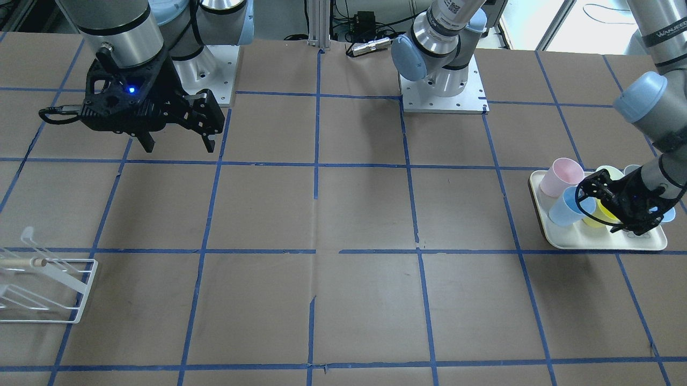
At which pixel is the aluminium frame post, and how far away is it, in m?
(319, 19), 1.109 m
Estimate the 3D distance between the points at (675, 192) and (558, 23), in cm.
152.2
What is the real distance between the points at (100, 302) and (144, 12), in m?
0.639
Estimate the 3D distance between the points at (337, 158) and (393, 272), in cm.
33.4
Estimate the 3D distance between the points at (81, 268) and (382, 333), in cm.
65.7
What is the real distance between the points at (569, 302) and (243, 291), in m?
0.714
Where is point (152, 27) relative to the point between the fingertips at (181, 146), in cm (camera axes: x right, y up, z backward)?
4.2, 10.6, 16.8
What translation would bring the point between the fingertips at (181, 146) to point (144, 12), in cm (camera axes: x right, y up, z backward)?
4.2, 11.4, 18.3
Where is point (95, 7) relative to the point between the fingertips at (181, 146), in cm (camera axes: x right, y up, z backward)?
1.5, 10.3, 21.7
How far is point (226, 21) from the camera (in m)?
0.908
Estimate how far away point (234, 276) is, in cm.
82.2
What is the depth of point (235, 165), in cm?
95.8
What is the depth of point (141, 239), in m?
0.848
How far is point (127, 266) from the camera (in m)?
0.818
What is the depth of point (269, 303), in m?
0.792
